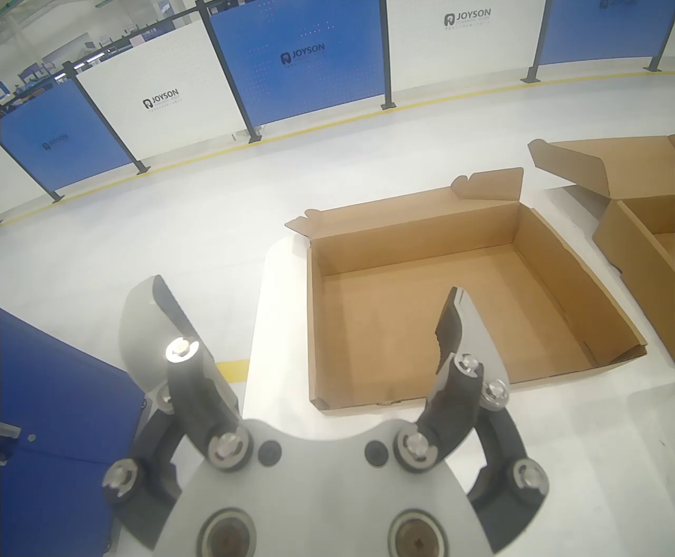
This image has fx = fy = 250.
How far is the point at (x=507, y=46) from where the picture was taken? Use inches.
87.0in
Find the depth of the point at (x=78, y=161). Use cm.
277.7cm
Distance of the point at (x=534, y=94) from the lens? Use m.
2.244m
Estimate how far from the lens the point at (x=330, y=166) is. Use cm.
209.6cm
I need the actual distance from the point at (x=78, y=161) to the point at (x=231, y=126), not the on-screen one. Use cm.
193.2cm
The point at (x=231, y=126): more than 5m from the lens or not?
no
